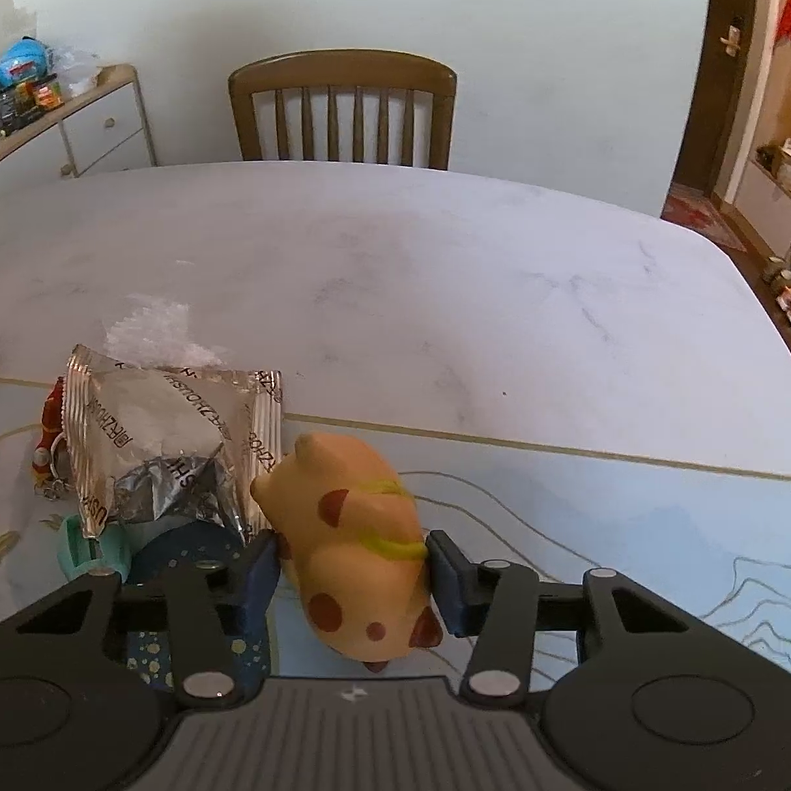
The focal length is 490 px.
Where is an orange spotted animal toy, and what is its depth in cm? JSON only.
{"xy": [357, 545], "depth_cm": 12.1}
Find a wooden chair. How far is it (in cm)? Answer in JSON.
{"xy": [344, 71], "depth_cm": 72.9}
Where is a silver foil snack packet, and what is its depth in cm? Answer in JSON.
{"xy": [168, 439], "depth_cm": 15.9}
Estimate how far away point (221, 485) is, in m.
0.163
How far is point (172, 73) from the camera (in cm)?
84.1
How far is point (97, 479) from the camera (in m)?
0.149
